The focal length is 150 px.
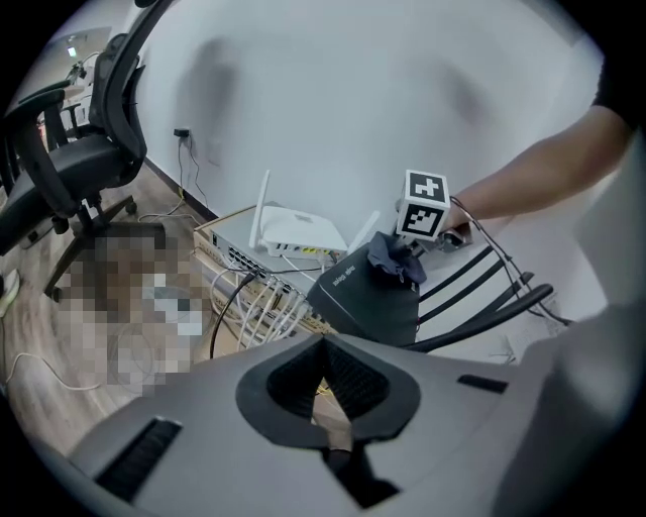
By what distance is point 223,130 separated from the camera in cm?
39.8

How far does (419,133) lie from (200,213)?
100.0 centimetres

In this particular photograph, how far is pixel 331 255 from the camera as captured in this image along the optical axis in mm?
303

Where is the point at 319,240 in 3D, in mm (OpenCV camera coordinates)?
(-6, -35, 297)

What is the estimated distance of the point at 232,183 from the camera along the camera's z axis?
0.508 metres

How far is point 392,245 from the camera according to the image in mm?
309

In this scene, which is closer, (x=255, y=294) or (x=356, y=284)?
(x=356, y=284)

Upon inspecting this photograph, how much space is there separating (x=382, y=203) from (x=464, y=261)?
0.889ft

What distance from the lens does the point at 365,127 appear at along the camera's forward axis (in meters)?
0.283

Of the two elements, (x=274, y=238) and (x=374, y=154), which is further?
(x=374, y=154)

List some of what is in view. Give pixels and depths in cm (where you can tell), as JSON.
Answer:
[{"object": "cloth", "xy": [395, 257], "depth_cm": 30.7}, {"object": "router", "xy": [367, 299], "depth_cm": 22.0}, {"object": "office chair", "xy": [81, 152]}]

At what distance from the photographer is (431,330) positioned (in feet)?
1.423

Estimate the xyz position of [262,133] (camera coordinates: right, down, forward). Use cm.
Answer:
(-18.2, -38.2, 37.0)

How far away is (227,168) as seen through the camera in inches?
18.83

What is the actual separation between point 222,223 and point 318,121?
1.110 feet

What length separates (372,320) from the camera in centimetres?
19.5

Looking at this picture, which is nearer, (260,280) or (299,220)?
(260,280)

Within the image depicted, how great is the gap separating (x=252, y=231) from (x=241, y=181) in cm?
40.4
